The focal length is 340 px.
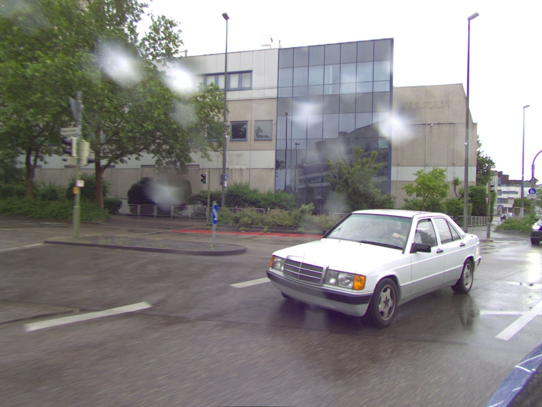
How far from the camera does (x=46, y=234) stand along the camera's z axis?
11860 millimetres

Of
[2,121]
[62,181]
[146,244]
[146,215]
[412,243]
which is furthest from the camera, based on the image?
[62,181]

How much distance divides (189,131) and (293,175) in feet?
36.1

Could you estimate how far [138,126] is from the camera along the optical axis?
17.9 m

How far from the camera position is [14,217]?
2115 cm

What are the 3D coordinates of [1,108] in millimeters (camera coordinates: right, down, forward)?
(-13909, -4709, 16692)

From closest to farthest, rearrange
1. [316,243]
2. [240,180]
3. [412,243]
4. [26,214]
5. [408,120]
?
[412,243] < [316,243] < [26,214] < [240,180] < [408,120]

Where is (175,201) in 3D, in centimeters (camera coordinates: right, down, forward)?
(-763, -17, 2649)

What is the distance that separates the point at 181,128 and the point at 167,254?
39.9 feet

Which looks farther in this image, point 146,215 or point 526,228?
point 146,215

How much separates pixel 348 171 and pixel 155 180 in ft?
50.3

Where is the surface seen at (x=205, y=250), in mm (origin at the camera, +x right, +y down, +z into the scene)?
(-1722, 1175, 8690)

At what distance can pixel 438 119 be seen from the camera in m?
39.1

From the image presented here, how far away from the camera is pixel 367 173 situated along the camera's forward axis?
77.0 ft

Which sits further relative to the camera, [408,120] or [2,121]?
[408,120]

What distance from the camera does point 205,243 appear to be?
10201 millimetres

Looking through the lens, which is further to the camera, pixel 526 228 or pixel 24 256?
pixel 526 228

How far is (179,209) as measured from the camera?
2669cm

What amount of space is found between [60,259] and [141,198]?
20299 mm

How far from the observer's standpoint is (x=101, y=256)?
26.4 ft

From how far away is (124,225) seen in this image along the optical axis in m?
19.2

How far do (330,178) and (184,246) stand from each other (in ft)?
53.9

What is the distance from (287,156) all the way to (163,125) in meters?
14.8
